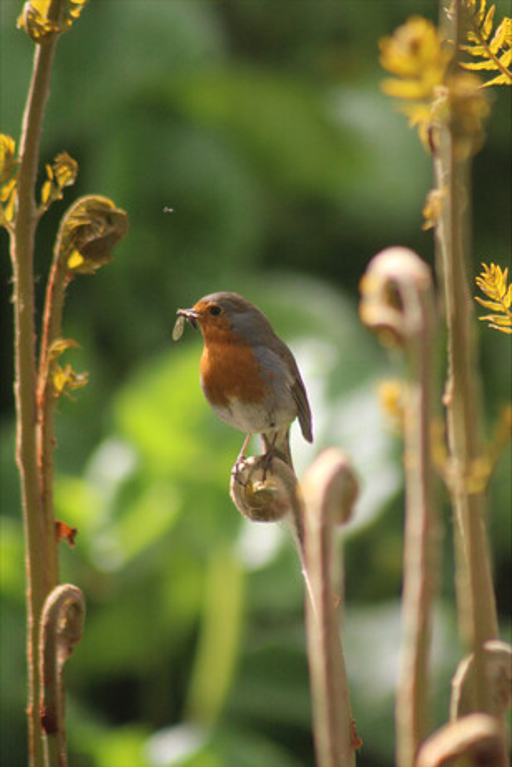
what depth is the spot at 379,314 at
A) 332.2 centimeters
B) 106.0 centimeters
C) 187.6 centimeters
B

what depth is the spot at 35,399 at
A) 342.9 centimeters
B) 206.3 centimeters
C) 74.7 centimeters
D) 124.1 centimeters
D

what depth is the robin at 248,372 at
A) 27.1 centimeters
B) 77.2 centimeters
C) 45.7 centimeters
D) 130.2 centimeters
D

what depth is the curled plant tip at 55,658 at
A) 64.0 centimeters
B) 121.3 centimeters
B

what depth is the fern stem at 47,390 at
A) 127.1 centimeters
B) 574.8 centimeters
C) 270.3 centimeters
A

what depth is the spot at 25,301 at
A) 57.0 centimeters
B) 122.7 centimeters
B

